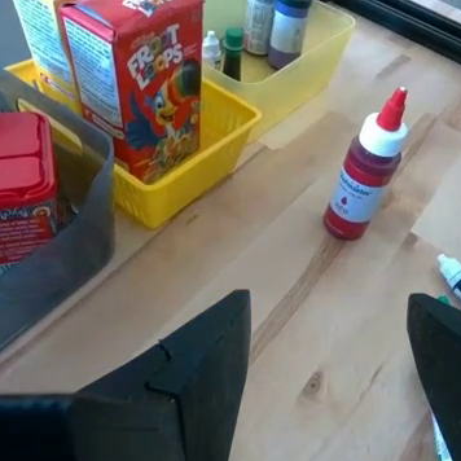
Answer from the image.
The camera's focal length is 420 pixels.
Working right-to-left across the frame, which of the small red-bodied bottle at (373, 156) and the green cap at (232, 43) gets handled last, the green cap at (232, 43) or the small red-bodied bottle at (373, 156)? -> the green cap
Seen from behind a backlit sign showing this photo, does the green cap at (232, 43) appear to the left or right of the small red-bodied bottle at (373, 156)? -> right
